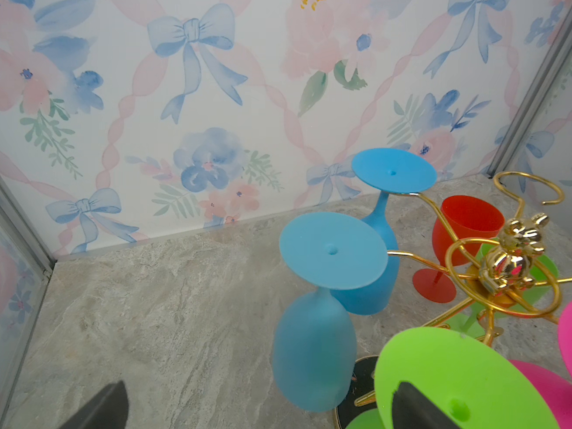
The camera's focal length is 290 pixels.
**Question:** depth check: the point at x=309, y=196 vs the point at x=495, y=302, which is farther
A: the point at x=495, y=302
B: the point at x=309, y=196
**Answer:** B

**Question:** Say which is nearer to the lens: the point at x=233, y=233 or the point at x=481, y=112.
A: the point at x=481, y=112
B: the point at x=233, y=233
**Answer:** B

**Question:** Okay, how far behind the point at x=344, y=351 does the point at x=81, y=37 sit?
A: 38.3 cm
B: 17.9 cm
**Answer:** B

**Question:** For this image, determine the depth of the point at x=290, y=1.
A: 51.1 cm
B: 24.9 cm
**Answer:** A

